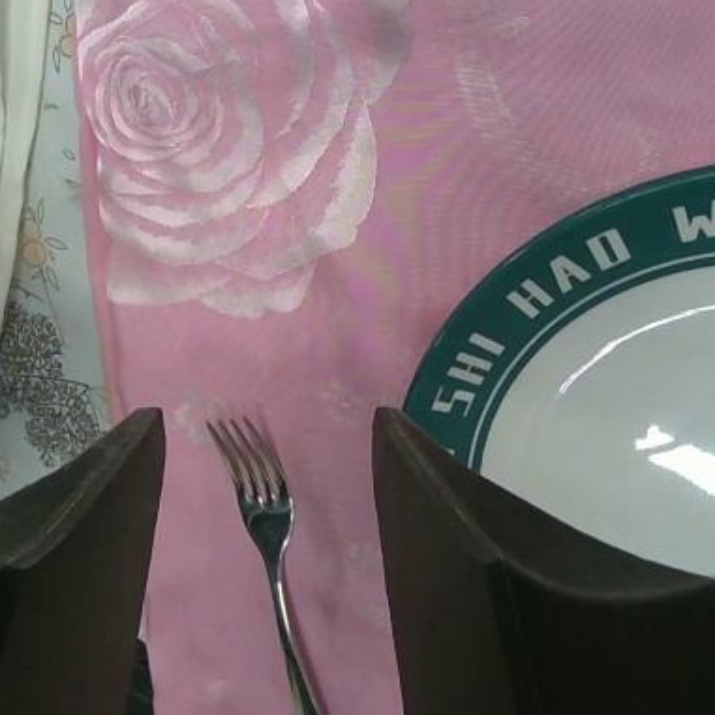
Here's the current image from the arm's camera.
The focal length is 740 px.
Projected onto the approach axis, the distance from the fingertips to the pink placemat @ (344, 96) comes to 12.5 cm.
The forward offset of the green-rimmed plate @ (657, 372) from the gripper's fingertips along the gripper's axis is 4.5 cm.
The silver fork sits 13.1 cm from the gripper's fingertips.
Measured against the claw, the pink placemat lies right.
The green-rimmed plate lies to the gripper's right.
